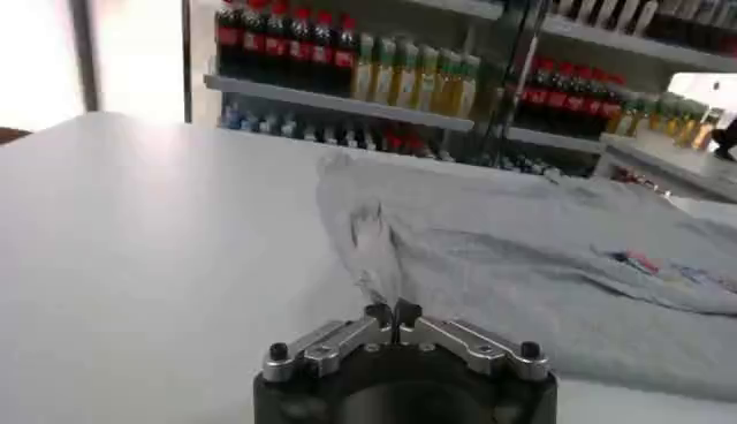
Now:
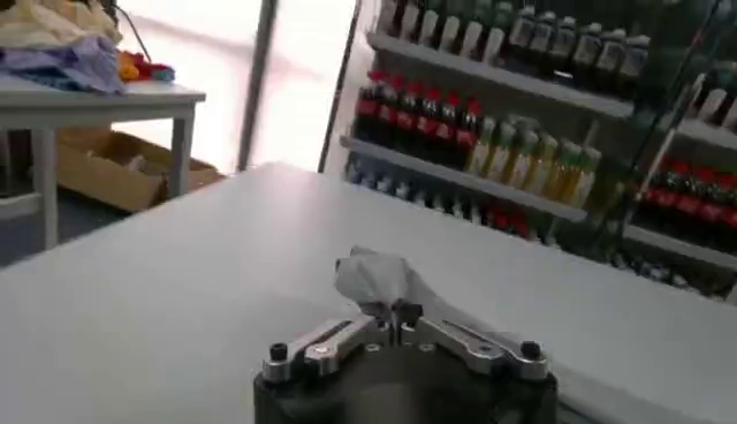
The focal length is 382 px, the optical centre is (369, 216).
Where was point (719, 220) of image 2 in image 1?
[581, 111]
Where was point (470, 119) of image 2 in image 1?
[346, 37]
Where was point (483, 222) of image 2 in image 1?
[378, 148]
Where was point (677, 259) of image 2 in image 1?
[552, 152]
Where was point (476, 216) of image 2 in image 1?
[370, 142]
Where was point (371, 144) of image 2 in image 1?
[242, 80]
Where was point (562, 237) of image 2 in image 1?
[454, 150]
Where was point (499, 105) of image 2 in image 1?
[373, 19]
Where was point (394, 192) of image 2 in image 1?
[280, 131]
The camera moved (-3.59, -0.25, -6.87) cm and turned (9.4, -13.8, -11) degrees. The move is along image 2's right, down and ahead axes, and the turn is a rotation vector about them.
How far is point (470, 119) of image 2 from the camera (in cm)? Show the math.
Same point in image 1: (346, 37)
Lens distortion: small
With the camera's turn undone = (346, 37) rotated by (-9.4, 13.8, 11) degrees = (465, 113)
Shift in y = 113 - 119 = -6 px, too small to triangulate
Depth ≈ 129.5 cm
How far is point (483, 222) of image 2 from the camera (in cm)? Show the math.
Same point in image 1: (378, 148)
Lens distortion: small
With the camera's turn undone = (378, 148) rotated by (-9.4, 13.8, 11) degrees = (478, 222)
Shift in x = 478 - 483 = -5 px, too small to triangulate
Depth ≈ 138.5 cm
